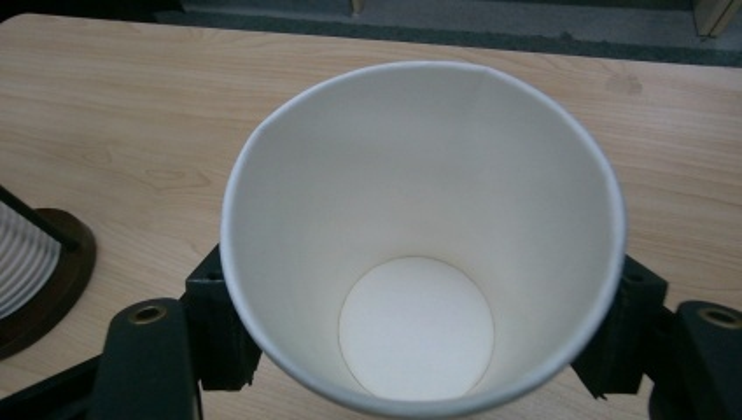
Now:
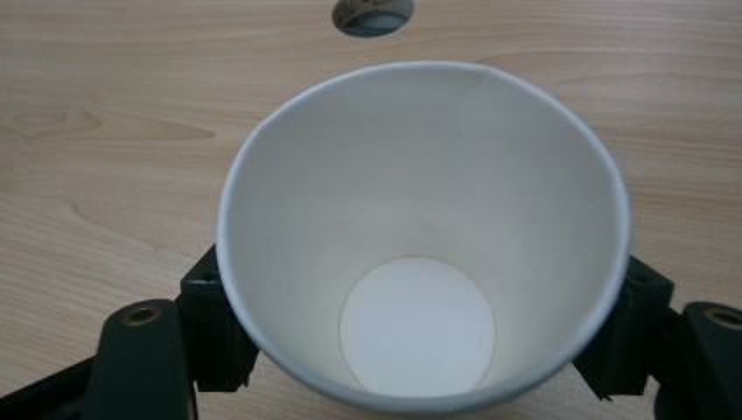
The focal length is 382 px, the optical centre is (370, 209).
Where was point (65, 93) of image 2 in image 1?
[183, 155]
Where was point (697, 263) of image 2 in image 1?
hidden
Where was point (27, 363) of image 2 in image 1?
hidden
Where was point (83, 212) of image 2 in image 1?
[199, 251]
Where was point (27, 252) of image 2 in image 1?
[160, 277]
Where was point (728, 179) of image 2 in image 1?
[672, 269]
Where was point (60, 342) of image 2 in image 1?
hidden
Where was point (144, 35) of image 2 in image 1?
[241, 113]
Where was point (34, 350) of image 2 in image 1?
hidden
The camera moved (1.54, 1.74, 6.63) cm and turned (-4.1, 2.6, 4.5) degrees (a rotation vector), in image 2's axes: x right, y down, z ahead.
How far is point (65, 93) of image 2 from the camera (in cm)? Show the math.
Match in image 1: (183, 155)
Lens distortion: small
With the camera's turn undone = (183, 155) rotated by (4.1, -2.6, -4.5) degrees = (154, 141)
Shift in x = 154 - 65 = 89 px
Pixels from centre = 154 - 370 = -216 px
Depth = (focal length × move right - pixels from centre × move ahead) / shift = (382 × 1.54 - (-216) × 6.63) / 89 = (588.28 - (-1432.08)) / 89 = 2020.36 / 89 = 22.7 cm
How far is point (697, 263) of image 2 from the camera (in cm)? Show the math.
Match in image 1: hidden, so can't triangulate
Depth by eye ≈ 13.7 cm
